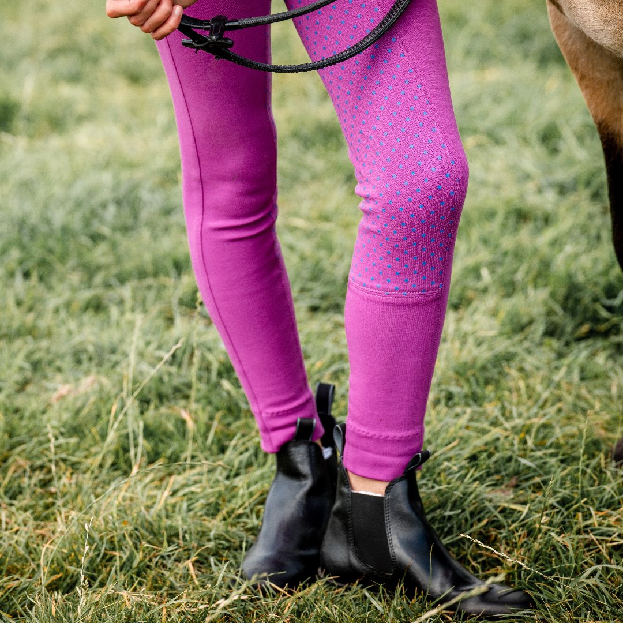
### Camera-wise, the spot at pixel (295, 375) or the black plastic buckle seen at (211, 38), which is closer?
The black plastic buckle seen at (211, 38).

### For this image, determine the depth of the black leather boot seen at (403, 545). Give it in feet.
Roughly 4.1 ft.

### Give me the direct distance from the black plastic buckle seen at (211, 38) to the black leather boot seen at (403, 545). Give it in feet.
Roughly 1.8 ft.

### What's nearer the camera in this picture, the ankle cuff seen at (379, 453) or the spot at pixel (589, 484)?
The ankle cuff seen at (379, 453).

